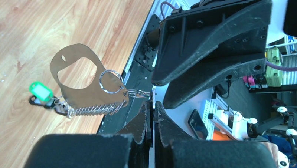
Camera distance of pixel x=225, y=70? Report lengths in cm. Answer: roughly 16.6 centimetres
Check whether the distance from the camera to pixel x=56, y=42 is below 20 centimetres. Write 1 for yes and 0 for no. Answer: 0
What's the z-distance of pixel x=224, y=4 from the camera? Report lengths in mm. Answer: roughly 141 millimetres
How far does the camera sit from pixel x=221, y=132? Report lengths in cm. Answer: roughly 88.6 centimetres
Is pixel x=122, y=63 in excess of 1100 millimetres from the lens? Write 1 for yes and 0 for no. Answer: 0
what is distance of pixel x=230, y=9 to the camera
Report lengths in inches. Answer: roughly 5.4 inches
